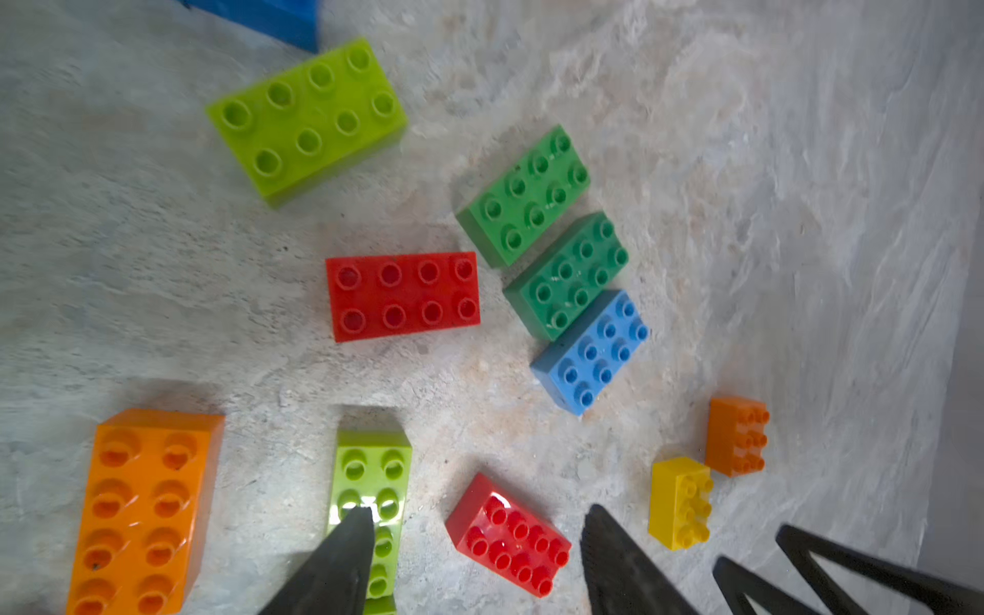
What translation, sideways and vertical only, points the jaws at the light green brick at (x=302, y=124)?

left 6.3 cm / up 9.2 cm

Does the orange brick at (x=739, y=417) lie on the left-hand or right-hand side of the gripper?

right

Would the tool's pointing direction hit within 4.1 cm of the blue brick at (x=579, y=364)?

nope

how far forward must the claw go to be level with the blue brick at (x=579, y=364)

8.7 cm

Should the hand be moved left or right to match up with the yellow lego brick at (x=681, y=477)?

right

What forward advance puts the fingertips level with the yellow lego brick at (x=681, y=477)?

8.9 cm

How far must the jaws travel forward to reach the level of the orange brick at (x=739, y=417)?

11.6 cm

Advance the TCP 10 cm along its approach direction: would it remain short of the light green brick at (x=302, y=124)?

nope

